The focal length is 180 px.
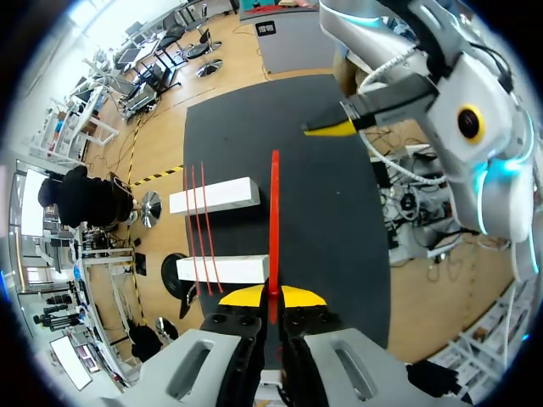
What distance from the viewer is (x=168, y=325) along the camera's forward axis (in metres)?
1.379

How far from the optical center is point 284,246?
1.827ft

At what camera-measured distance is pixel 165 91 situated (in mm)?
1764

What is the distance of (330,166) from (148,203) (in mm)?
1776

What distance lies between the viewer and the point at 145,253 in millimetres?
1507

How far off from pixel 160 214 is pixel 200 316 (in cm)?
106.0

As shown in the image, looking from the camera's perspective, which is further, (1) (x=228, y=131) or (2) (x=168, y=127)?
(2) (x=168, y=127)

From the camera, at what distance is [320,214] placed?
1.810ft

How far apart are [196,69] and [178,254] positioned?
2403 mm

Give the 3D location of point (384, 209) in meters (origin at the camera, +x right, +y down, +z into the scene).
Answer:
(0.804, -0.005, 1.151)

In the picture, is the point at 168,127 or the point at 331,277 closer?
the point at 331,277

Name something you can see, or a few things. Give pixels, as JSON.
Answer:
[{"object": "red tape strip", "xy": [275, 212]}]

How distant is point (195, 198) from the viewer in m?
0.496

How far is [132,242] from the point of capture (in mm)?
1553

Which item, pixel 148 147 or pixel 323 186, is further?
pixel 148 147

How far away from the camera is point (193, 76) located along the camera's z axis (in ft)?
5.622

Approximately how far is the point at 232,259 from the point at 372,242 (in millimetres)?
445

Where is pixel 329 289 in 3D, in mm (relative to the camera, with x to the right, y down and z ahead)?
(174, 257, 520)
